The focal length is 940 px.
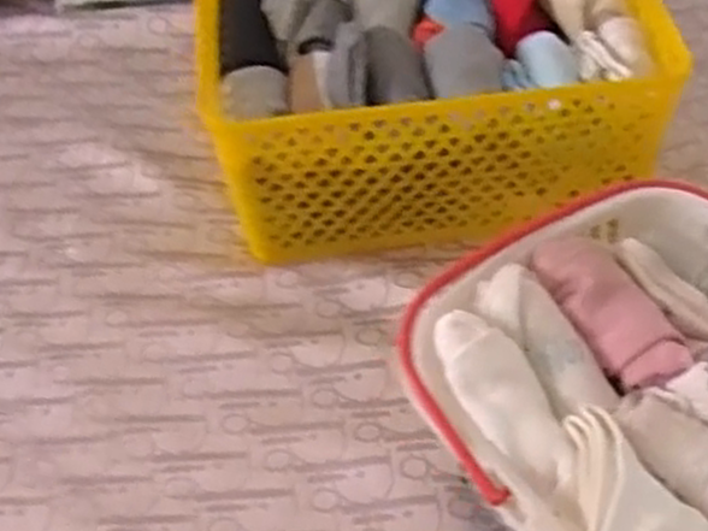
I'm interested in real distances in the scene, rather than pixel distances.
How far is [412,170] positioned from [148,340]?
18.2 cm

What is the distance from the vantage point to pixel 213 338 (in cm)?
55.4

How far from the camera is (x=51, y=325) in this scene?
57.7 cm

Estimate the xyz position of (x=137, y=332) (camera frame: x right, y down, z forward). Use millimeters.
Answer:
(-125, 41, 561)

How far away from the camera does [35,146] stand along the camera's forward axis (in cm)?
68.1

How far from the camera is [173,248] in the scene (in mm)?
610

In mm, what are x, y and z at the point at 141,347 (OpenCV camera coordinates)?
(-122, 49, 554)

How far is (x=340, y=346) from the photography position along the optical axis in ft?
1.801

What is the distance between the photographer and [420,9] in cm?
63.2

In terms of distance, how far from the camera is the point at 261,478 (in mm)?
497

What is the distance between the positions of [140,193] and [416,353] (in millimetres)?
301

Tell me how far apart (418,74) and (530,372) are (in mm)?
233

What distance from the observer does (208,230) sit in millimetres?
621

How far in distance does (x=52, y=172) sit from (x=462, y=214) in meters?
0.280

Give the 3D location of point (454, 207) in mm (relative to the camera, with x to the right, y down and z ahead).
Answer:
(63, -34, 584)

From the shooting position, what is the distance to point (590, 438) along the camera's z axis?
370 mm

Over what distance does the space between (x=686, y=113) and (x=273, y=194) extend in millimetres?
298
